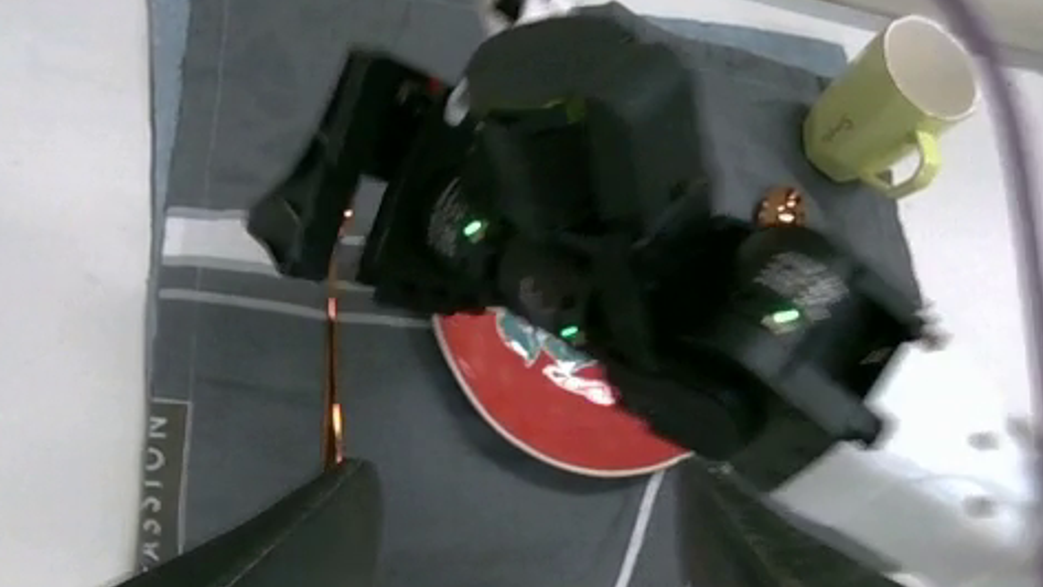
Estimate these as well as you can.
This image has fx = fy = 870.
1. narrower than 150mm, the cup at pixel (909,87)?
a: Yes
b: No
a: Yes
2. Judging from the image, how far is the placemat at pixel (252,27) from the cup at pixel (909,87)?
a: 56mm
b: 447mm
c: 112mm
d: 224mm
b: 447mm
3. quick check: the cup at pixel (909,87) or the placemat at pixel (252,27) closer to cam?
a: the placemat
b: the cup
a: the placemat
